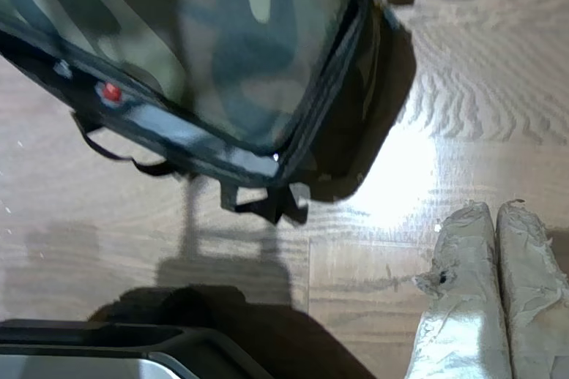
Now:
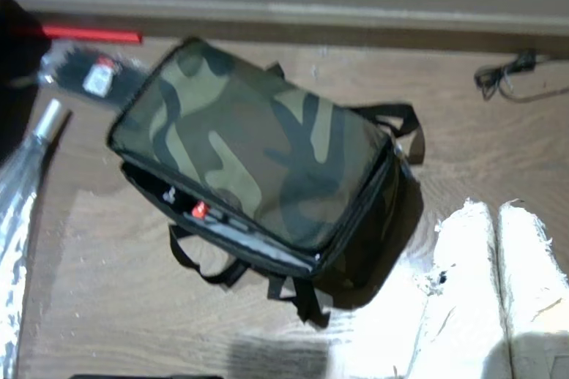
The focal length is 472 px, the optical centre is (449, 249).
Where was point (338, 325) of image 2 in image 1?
[319, 220]
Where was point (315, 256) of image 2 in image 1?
[273, 157]
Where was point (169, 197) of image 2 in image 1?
[63, 71]
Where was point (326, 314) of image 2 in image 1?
[303, 208]
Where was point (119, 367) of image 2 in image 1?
[75, 270]
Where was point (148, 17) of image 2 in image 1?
out of view
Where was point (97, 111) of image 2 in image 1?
out of view
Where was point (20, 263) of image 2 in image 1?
out of view
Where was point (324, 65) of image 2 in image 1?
out of view
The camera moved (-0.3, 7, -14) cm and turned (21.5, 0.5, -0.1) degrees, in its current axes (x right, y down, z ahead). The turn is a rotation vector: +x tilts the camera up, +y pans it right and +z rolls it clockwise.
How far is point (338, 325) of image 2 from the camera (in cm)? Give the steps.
In image 1: (319, 220)
Lens distortion: small
With the camera's turn undone = (319, 220) rotated by (-21.5, -0.5, 0.1) degrees = (308, 402)
Disparity in y = 402 − 325 = 77 px
Pixels from centre = 402 − 249 = 153 px
Depth = (focal length × move down − pixels from centre × move ahead) ÷ disparity = (472 × 7 − 153 × (-14)) ÷ 77 = (3304 − (-2142)) ÷ 77 = 5446 ÷ 77 = 70.7 cm
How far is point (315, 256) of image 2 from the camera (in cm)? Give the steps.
In image 1: (273, 157)
Lens distortion: small
With the camera's turn undone = (273, 157) rotated by (-21.5, -0.5, 0.1) degrees = (269, 336)
Disparity in y = 336 − 256 = 80 px
Pixels from centre = 336 − 249 = 87 px
Depth = (focal length × move down − pixels from centre × move ahead) ÷ disparity = (472 × 7 − 87 × (-14)) ÷ 80 = (3304 − (-1218)) ÷ 80 = 4522 ÷ 80 = 56.5 cm
